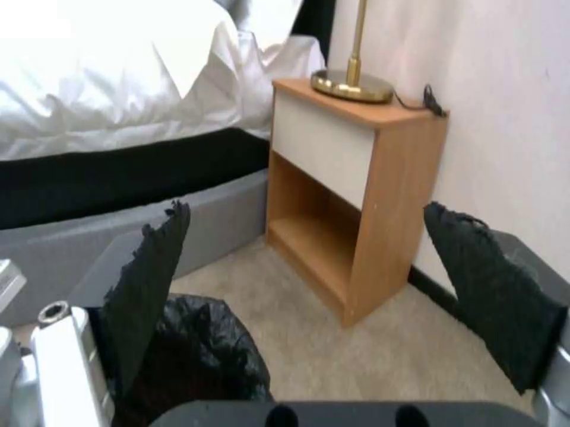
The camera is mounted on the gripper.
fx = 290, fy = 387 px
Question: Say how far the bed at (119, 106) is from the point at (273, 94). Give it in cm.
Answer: Estimated: 41.5 centimeters.

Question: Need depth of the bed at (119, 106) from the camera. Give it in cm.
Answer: Somewhere near 65.9 centimeters.

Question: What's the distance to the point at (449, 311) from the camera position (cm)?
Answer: The camera is 86.8 centimeters from the point at (449, 311).

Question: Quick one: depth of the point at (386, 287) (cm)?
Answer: That's 86.9 centimeters.

